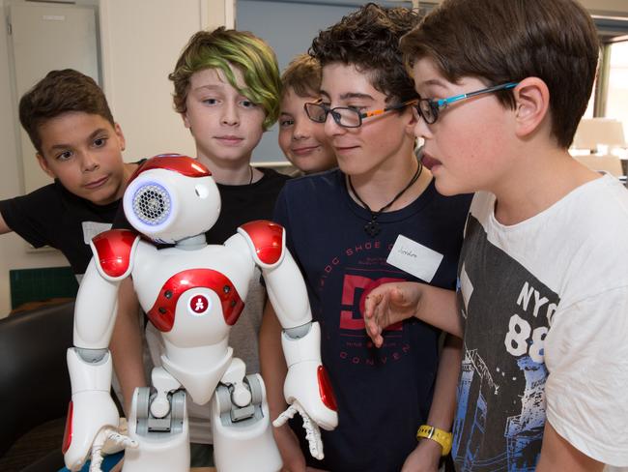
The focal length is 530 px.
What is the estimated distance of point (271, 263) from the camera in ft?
2.88

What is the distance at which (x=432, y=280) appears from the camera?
1089mm

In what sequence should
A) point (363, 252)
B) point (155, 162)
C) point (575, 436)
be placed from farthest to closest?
point (363, 252)
point (155, 162)
point (575, 436)

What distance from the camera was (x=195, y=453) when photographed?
1.20 meters

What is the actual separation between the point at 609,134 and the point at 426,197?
12.4ft

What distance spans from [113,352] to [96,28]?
8.57 ft

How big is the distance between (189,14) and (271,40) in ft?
2.34

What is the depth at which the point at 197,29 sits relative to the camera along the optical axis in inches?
123

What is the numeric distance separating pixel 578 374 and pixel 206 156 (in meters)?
0.91

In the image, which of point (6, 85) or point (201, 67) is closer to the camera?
point (201, 67)

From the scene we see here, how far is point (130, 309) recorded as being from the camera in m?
1.09

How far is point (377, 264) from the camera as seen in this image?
1058 millimetres

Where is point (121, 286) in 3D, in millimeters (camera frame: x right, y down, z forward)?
(-392, 103, 1073)

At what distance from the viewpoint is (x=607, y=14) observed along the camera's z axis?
4301 millimetres

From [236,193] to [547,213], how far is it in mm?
717

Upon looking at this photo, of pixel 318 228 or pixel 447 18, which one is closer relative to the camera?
pixel 447 18

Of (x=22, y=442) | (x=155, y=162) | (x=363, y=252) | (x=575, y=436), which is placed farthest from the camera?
(x=22, y=442)

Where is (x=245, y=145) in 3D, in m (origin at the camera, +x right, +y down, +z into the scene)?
(-0.16, -0.21, 1.21)

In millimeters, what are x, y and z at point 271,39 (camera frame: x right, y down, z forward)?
(-299, -1365, 3666)

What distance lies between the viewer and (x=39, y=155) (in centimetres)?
151

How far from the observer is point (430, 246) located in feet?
3.47

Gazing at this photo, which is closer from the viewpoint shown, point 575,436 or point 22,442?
point 575,436

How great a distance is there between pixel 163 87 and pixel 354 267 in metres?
2.43
